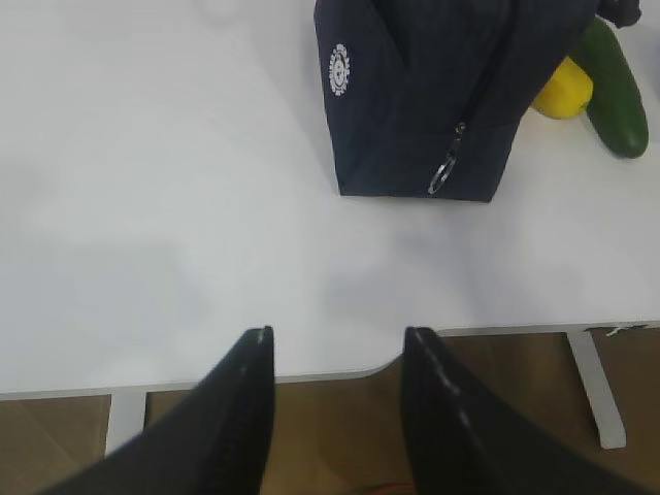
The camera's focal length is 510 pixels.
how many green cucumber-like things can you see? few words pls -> just one
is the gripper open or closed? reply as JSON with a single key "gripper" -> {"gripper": "open"}
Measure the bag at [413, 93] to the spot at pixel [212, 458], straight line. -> 27.4 centimetres
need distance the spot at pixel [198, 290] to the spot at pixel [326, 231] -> 10.3 centimetres
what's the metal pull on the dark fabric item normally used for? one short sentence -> It's used to slide a zipper open or shut.
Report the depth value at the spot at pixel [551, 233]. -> 41.9 centimetres
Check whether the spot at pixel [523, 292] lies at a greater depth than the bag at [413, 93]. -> Yes
